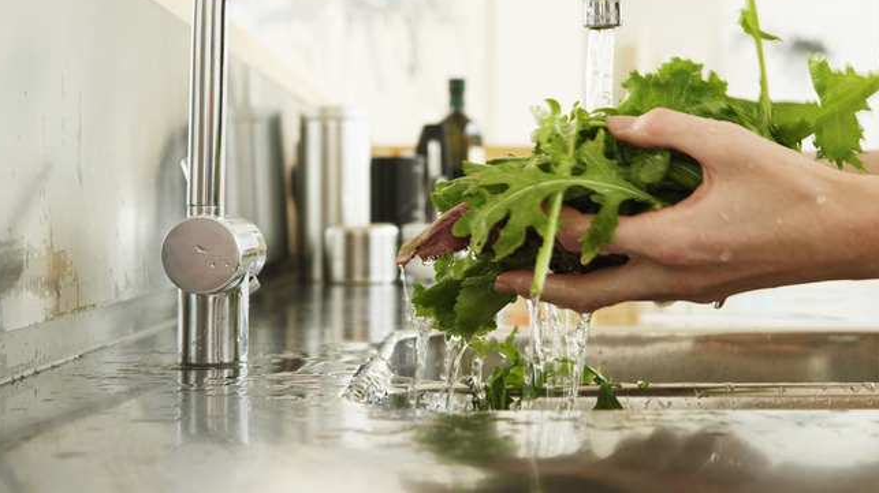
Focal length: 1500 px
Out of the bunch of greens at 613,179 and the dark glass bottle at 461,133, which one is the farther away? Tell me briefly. The dark glass bottle, by depth.
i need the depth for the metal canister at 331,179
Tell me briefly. Approximately 5 feet.
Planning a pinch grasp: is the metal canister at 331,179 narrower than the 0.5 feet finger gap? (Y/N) Y.
